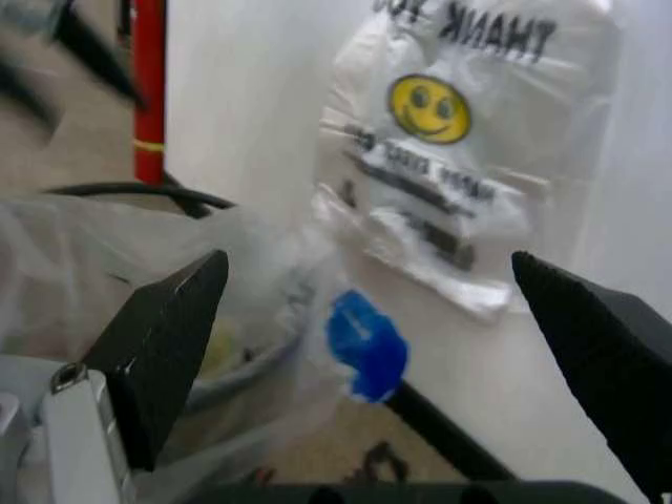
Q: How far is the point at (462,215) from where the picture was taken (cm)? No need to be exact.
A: About 45 centimetres.
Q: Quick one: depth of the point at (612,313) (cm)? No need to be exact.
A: About 8 centimetres.
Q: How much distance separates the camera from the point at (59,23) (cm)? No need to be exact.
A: About 21 centimetres.
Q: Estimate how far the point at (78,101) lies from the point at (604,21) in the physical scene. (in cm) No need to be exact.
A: About 185 centimetres.
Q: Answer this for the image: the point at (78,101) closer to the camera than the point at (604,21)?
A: No.
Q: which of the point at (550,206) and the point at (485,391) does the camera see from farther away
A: The point at (485,391).
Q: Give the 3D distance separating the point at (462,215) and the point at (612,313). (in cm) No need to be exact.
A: About 38 centimetres.
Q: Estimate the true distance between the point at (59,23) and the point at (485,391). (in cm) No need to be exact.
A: About 53 centimetres.
